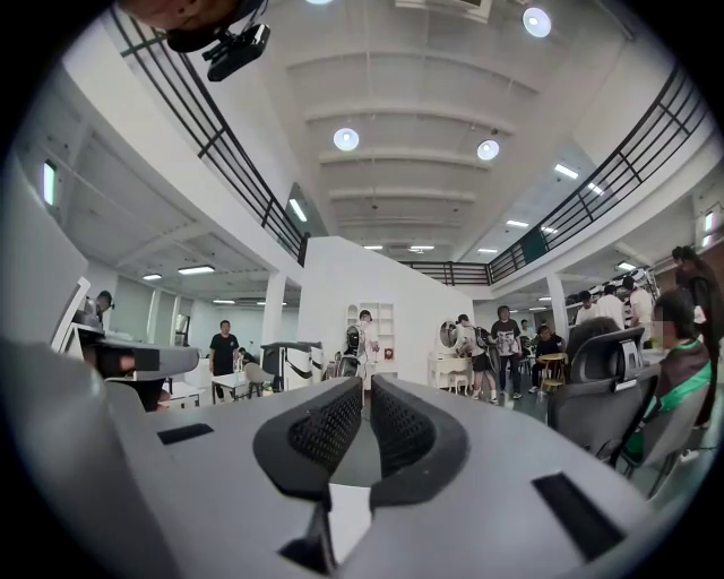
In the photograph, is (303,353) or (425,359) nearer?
(303,353)

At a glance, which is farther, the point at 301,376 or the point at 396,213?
the point at 396,213

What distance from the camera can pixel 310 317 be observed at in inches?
153.53

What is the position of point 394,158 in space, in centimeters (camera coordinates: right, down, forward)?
(92.9, -449.1, 486.8)

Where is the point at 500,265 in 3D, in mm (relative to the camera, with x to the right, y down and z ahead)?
(4688, -955, 5074)

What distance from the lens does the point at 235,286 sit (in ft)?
16.143

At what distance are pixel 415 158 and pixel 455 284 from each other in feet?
14.862

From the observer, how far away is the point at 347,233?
8.592 m

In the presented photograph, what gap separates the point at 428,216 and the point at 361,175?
352.2cm

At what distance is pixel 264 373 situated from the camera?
78.62 inches

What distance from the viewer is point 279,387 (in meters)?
2.092

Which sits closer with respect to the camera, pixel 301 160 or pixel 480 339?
pixel 480 339

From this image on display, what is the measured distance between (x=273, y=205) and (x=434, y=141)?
5079 mm

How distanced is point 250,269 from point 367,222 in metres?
5.675

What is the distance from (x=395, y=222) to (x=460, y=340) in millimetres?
6115

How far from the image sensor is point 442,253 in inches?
363.42

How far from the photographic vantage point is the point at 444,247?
9.234 metres

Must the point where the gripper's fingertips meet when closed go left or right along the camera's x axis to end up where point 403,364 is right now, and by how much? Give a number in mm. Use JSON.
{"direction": "right", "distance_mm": 794}

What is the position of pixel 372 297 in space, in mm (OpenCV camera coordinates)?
(143, 130, 3918)

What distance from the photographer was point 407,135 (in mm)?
4004

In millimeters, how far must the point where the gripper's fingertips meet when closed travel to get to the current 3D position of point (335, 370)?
3270

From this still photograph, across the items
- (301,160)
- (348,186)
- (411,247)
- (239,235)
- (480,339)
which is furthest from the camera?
(411,247)

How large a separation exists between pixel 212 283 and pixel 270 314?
3.605m

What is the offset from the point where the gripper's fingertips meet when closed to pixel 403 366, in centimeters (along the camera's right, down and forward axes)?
(79.3, 154.6, 335.6)

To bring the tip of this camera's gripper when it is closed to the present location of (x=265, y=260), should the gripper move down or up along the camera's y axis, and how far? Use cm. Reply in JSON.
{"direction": "up", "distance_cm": 60.8}

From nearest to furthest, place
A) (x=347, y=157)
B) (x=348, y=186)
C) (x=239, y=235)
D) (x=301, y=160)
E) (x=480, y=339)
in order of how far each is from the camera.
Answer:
(x=239, y=235) → (x=480, y=339) → (x=301, y=160) → (x=347, y=157) → (x=348, y=186)

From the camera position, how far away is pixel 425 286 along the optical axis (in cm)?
398.6
